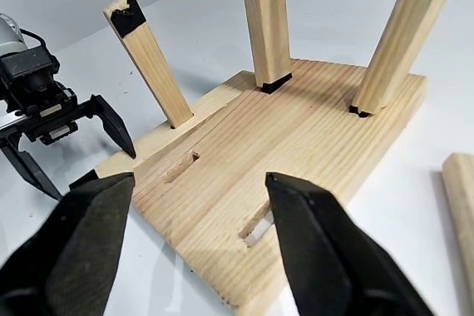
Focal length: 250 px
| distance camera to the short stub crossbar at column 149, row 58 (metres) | 0.218 |
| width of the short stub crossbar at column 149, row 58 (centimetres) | 2.6 |
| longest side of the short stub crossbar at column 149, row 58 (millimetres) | 119 |
